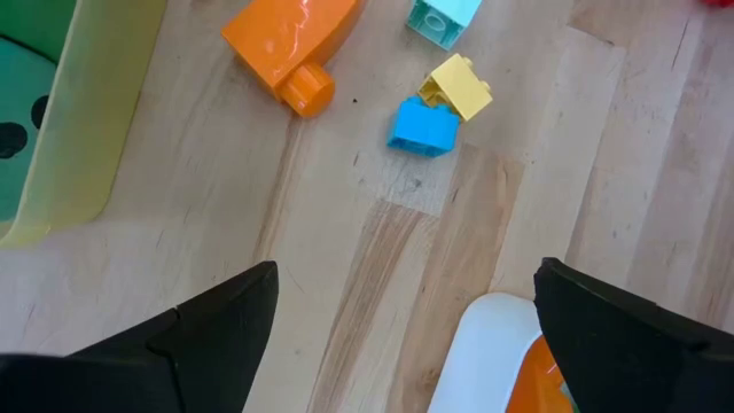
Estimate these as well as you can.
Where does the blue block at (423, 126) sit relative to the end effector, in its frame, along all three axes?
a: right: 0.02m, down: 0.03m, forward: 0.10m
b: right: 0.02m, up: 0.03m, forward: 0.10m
b
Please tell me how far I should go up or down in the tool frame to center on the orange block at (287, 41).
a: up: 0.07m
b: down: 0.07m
a
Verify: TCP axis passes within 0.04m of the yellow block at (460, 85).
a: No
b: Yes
a
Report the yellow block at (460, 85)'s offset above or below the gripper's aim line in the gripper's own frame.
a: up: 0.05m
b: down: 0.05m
a
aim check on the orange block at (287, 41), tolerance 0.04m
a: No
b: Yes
a
